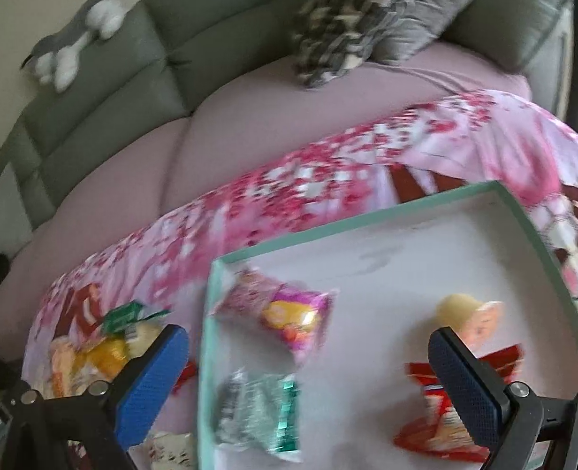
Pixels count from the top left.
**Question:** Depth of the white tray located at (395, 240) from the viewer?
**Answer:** roughly 253 millimeters

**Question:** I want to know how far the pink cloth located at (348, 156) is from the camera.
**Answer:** roughly 357 millimeters

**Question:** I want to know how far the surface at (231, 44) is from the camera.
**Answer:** roughly 767 millimeters

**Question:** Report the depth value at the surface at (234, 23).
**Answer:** roughly 748 millimeters

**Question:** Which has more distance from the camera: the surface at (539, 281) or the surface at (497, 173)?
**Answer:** the surface at (497, 173)

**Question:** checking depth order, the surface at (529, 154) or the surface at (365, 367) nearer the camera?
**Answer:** the surface at (365, 367)

